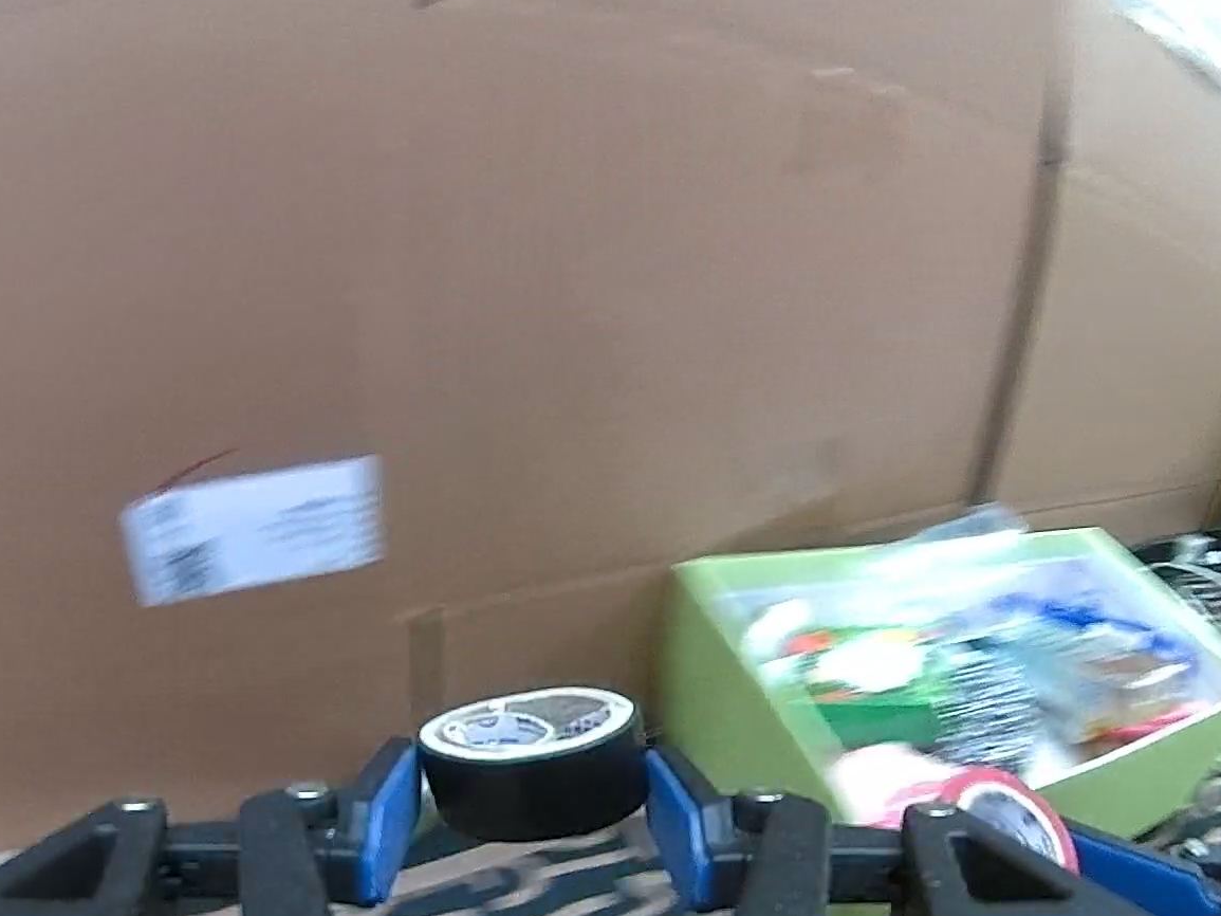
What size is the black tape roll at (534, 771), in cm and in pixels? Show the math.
Real span ≈ 3.9 cm
Edges: (427, 781), (645, 750)
Span in pixels = √((645 - 427)² + (781 - 750)²) = 220 px
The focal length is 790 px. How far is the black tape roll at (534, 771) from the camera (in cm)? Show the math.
Distance = focal length · real span / span in pixels = 790 · 3.9 / 220 = 14.0 cm
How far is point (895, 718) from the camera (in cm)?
25.2
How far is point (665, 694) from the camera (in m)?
0.356
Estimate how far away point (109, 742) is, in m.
0.264
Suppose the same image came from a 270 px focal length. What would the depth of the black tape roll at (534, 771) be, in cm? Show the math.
Distance = focal length · real span / span in pixels = 270 · 3.9 / 220 = 4.8 cm
